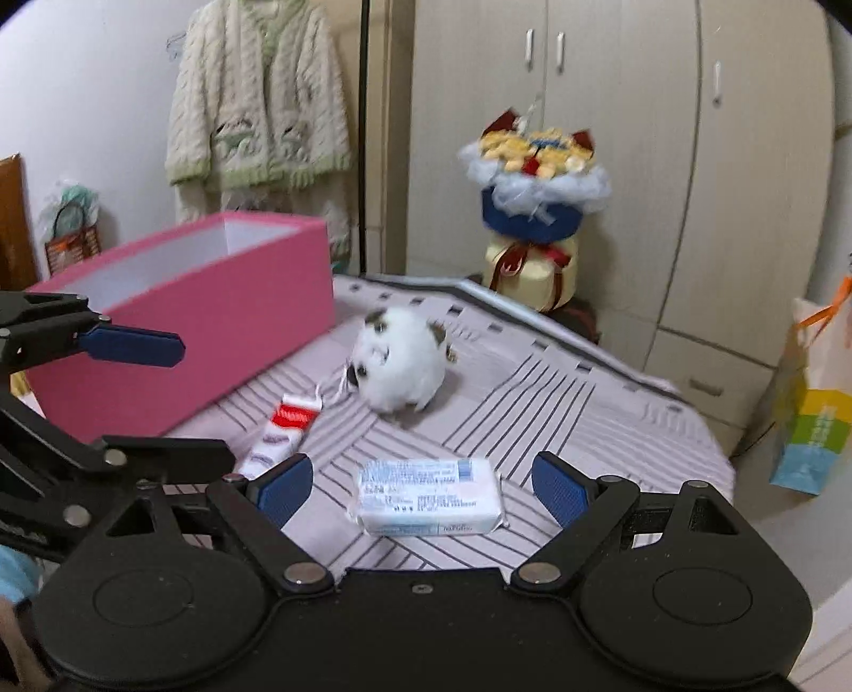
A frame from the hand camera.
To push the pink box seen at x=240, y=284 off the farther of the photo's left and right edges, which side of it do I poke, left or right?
left
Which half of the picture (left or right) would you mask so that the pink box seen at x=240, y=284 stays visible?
right
